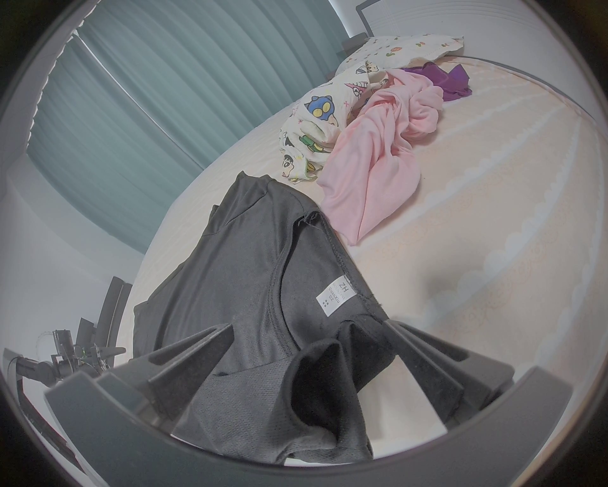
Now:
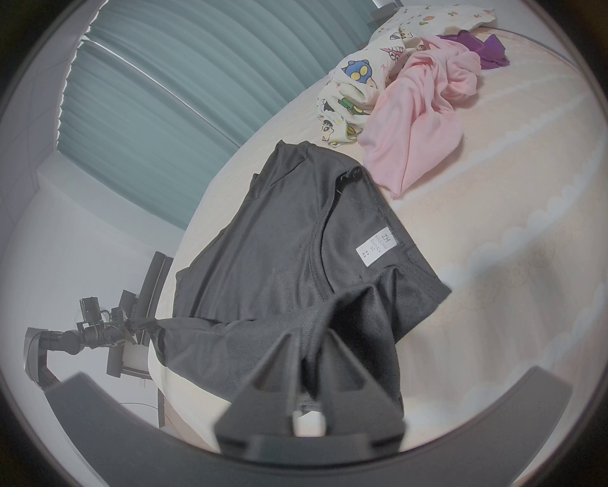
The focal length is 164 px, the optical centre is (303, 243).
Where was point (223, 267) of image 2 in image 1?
[182, 307]
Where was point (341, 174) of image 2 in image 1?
[299, 218]
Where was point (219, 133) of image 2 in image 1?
[183, 153]
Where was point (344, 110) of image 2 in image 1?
[304, 147]
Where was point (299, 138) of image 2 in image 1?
[261, 169]
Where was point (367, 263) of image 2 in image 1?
[327, 313]
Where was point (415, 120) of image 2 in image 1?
[373, 166]
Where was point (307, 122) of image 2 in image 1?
[270, 152]
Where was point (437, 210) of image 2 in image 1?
[394, 257]
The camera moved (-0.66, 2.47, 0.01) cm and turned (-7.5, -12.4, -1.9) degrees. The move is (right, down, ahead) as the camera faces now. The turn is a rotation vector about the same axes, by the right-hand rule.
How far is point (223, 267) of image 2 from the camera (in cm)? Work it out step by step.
Same point in image 1: (182, 307)
Lens distortion: too large to triangulate
Depth by eye: about 27.1 cm
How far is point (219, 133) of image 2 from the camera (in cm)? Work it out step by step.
Same point in image 1: (183, 153)
Lens distortion: too large to triangulate
Depth by eye: about 126.1 cm
